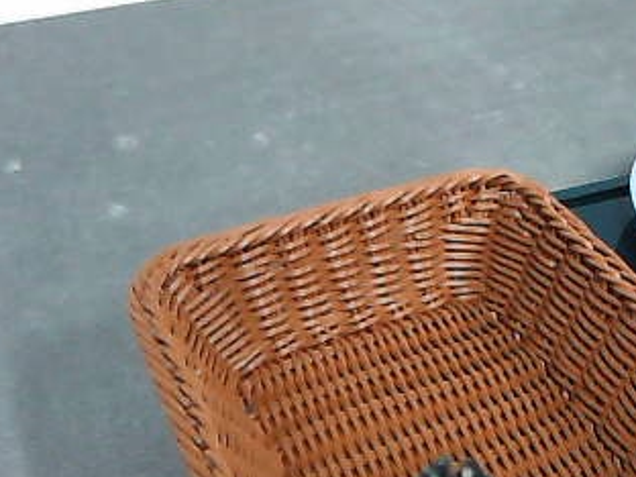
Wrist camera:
Can you tell how far the point at [581, 323] is from the camera? No need to be exact.
Around 0.39m.
Point to the basket, then give the depth in meters.
[380, 345], 0.42m
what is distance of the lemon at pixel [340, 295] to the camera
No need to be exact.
I can't see the lemon here.
More than 0.2m between the camera and the point at [294, 149]?
yes
